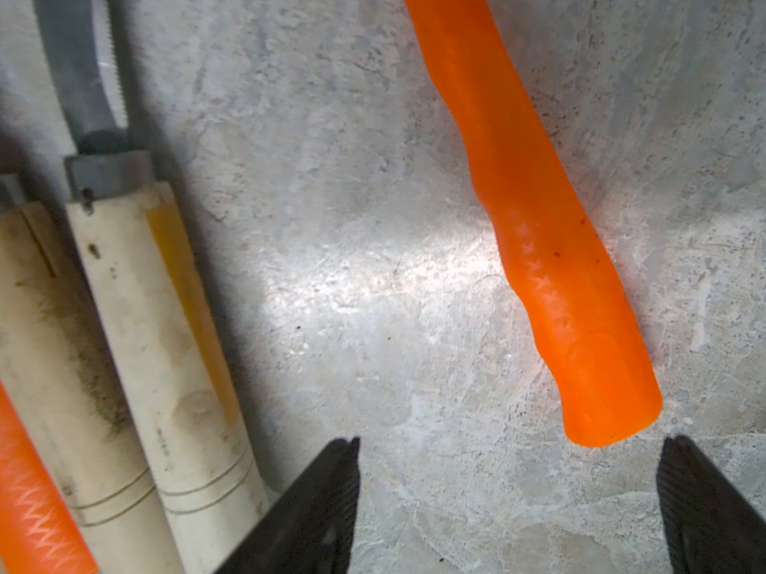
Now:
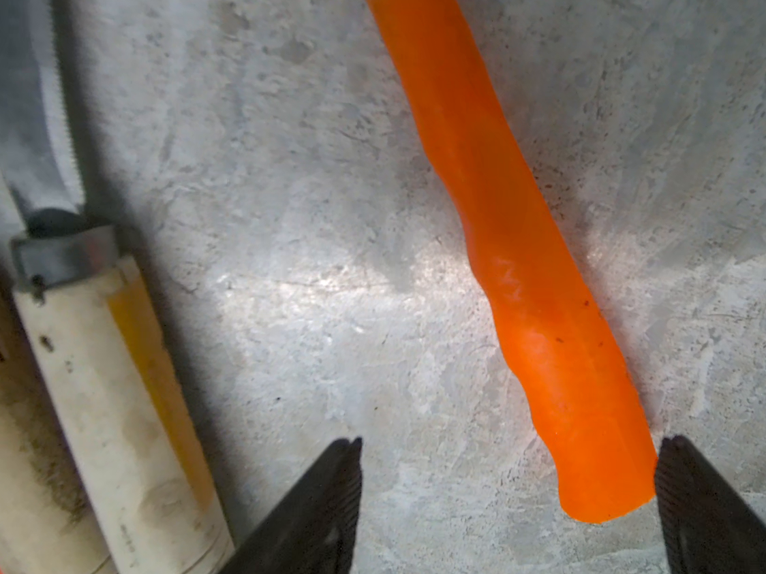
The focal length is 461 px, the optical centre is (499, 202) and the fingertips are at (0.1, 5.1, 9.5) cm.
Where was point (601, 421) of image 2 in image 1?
[602, 343]
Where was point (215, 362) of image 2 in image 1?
[241, 290]
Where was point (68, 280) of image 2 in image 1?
[113, 194]
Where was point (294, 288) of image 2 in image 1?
[313, 216]
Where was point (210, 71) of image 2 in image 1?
[238, 7]
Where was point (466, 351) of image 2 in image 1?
[473, 280]
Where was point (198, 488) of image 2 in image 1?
[226, 403]
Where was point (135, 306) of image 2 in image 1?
[170, 225]
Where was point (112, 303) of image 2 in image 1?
[150, 218]
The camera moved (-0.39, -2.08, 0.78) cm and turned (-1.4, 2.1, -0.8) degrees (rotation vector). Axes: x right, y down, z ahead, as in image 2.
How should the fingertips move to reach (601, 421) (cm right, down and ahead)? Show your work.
In image 1: (602, 343)
Lens distortion: small
Corrected for the turn = (602, 343) rotated by (1.4, -2.1, 0.8) degrees = (582, 331)
Disparity in y = 331 - 421 = -90 px
Pixels from centre = 331 - 202 = 129 px
Depth = (focal length * move down - pixels from centre * move ahead) / disparity = (461 * (-2.08) - 129 * 0.78) / (-90) = (-958.88 - 100.62) / (-90) = -1059.5 / (-90) = 11.8 cm
Right of the camera: about 2.6 cm
Down from the camera: about 5.3 cm
Offset = (right, down, depth) - fingertips = (2.6, 5.3, 11.8) - (0.1, 5.1, 9.5) = (2.5, 0.2, 2.3) cm
Would closing now pinch that exact spot? no
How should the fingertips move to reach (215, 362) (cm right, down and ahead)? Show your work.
In image 1: (241, 290)
Lens distortion: small
Corrected for the turn = (241, 290) rotated by (1.4, -2.1, 0.8) degrees = (218, 276)
Disparity in y = 276 - 362 = -86 px
Pixels from centre = 276 - 202 = 74 px
Depth = (focal length * move down - pixels from centre * move ahead) / disparity = (461 * (-2.08) - 74 * 0.78) / (-86) = (-958.88 - 57.72) / (-86) = -1016.6 / (-86) = 11.8 cm
Right of the camera: about -7.3 cm
Down from the camera: about 3.9 cm
Offset = (right, down, depth) - fingertips = (-7.3, 3.9, 11.8) - (0.1, 5.1, 9.5) = (-7.4, -1.2, 2.3) cm
Would closing now pinch that exact spot? no
